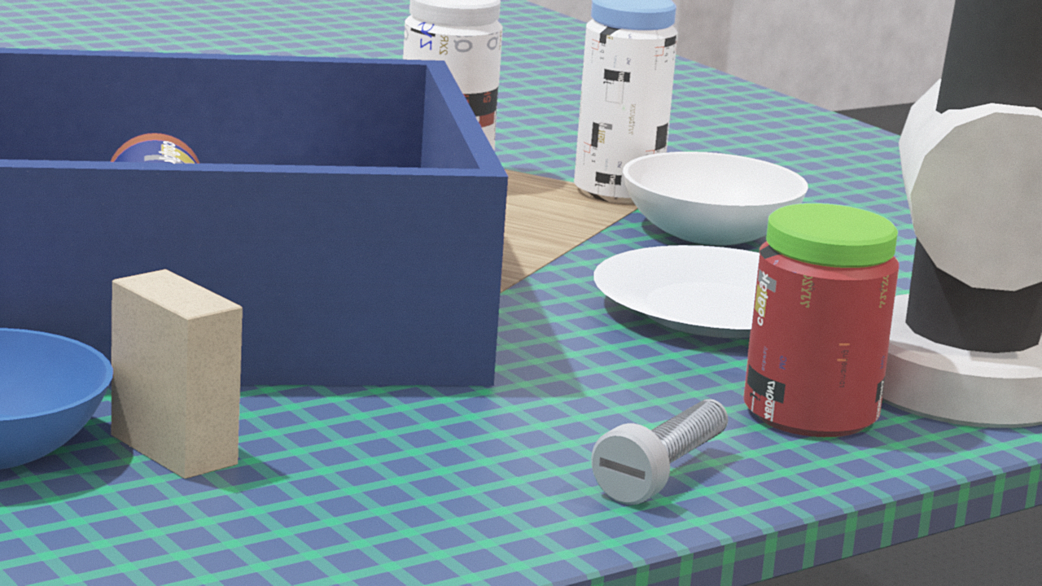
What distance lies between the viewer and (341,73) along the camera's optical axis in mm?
1416

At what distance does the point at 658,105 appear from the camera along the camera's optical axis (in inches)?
61.48

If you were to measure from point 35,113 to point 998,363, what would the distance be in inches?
23.83

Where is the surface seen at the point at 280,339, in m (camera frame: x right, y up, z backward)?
(-0.129, -0.025, -1.207)

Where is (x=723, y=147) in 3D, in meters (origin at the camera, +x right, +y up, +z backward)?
(0.157, 0.113, -1.746)

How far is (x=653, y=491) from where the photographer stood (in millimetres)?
1090

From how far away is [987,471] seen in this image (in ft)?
3.84

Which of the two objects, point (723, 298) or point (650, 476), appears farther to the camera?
point (723, 298)

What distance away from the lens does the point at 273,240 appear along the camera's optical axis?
3.896 feet

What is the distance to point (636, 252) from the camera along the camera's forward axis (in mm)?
1426

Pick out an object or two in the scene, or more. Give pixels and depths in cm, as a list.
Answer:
- plate (685, 287): 140.8 cm
- box (176, 372): 108.2 cm

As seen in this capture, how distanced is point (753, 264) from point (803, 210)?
22.3 centimetres

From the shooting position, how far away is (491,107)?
61.44 inches

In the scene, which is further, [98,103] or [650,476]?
[98,103]

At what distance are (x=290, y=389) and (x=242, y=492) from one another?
13.7 cm

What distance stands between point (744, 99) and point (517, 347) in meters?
0.66

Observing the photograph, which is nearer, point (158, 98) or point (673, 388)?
point (673, 388)

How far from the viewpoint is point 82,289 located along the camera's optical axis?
1.18 meters
